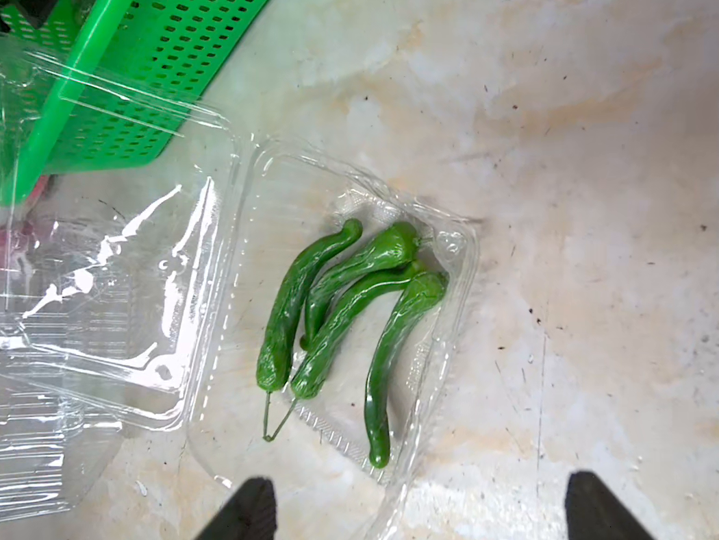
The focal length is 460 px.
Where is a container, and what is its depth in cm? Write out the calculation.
Position in the image: (338, 498)
Edge pixels: (278, 537), (374, 176)
Size in the image = sqrt((374 - 278)**2 + (537 - 176)**2) = 374 px
Physical size ~ 22.4 cm
Depth = focal length * physical size / size in the image = 460 * 22.4 / 374 = 27.6 cm
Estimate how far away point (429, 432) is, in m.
0.243
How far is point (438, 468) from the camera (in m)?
0.240
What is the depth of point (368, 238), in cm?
26.1
